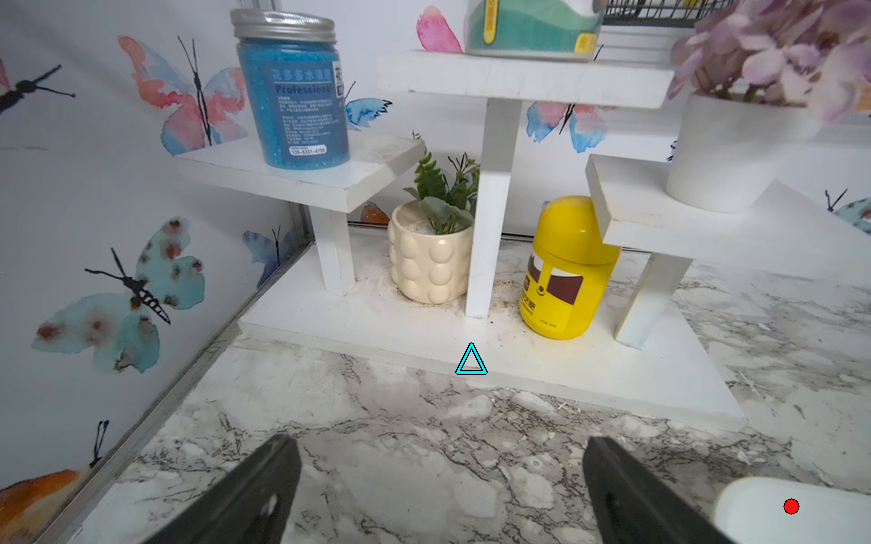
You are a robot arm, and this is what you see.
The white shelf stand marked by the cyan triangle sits 18.7 cm from the gripper's fingertips.
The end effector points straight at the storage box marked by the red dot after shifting 18.5 cm to the right and 8.5 cm down.
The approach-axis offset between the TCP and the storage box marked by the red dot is 2.9 cm.
